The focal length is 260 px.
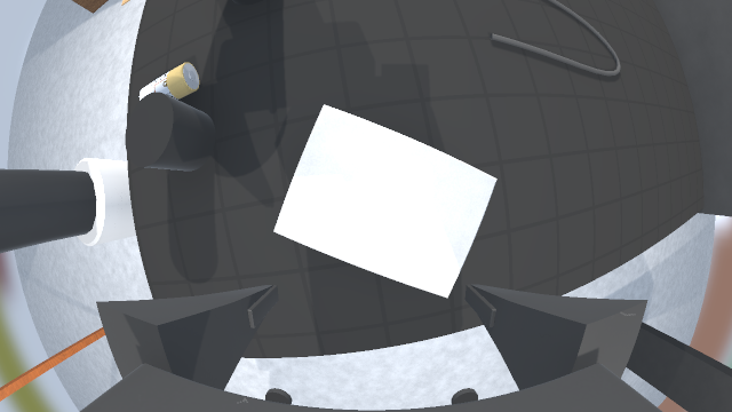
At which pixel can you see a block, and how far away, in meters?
(384, 203), 0.114 meters

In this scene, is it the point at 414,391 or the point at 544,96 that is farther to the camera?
the point at 414,391

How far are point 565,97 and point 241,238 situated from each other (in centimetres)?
29.9

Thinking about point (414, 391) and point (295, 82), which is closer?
point (295, 82)

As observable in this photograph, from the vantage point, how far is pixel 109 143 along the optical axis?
982 millimetres

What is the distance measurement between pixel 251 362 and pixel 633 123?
5.023 feet

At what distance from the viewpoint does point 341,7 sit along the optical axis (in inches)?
6.62

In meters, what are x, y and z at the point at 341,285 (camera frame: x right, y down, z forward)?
(-0.018, 0.057, 0.181)

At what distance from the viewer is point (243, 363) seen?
106.6cm

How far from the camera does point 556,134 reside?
177 millimetres

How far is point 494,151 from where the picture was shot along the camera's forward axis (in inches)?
6.97

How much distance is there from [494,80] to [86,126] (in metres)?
2.17

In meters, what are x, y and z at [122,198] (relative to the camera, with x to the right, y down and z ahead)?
(-0.240, -0.007, 0.180)

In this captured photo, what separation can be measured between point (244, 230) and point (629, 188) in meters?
0.38

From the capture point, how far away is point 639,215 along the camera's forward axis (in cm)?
18.3

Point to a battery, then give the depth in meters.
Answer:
(175, 82), 0.146 meters

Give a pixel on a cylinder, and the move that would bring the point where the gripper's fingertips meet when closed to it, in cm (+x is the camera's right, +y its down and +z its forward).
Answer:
(168, 134), offset (-12.0, -8.7, -0.2)

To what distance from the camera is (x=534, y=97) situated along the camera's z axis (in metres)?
0.17

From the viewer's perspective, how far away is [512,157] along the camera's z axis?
17.7 cm
